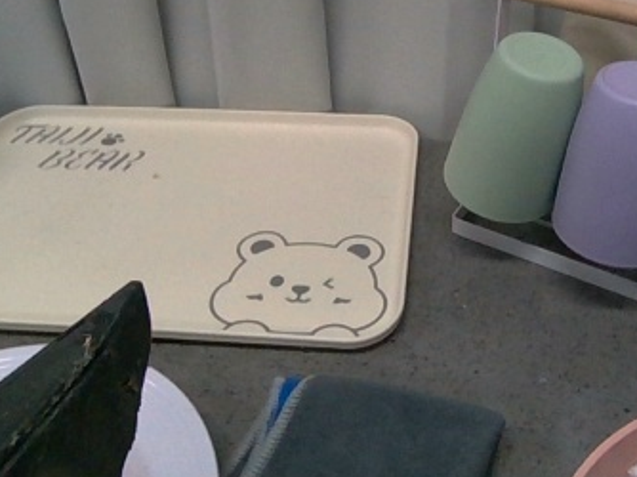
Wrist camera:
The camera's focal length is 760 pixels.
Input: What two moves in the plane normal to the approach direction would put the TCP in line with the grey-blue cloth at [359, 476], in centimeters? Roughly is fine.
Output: left: 2 / down: 26
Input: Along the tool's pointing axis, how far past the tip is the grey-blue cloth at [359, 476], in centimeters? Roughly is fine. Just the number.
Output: 16
